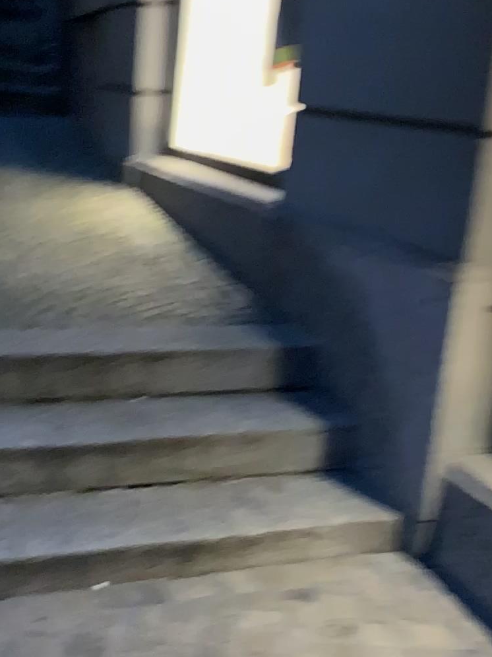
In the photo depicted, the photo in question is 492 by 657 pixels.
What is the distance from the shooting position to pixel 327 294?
2782mm

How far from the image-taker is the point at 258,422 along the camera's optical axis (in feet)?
9.38

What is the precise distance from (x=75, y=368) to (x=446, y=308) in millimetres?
1045

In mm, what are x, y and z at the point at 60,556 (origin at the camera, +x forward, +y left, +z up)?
(2485, 445, -546)

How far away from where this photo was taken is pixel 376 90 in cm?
278

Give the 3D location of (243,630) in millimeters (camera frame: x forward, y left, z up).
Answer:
(2342, 5, -679)

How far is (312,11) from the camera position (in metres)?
2.89

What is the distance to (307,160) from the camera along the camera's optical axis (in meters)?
2.88

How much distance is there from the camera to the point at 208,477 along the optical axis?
286 cm

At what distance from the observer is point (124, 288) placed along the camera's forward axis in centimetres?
375

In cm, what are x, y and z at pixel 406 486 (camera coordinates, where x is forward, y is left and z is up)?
(278, -42, -42)

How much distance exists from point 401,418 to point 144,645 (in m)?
0.97

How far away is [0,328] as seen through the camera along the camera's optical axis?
2.97 meters

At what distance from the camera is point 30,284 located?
374 centimetres
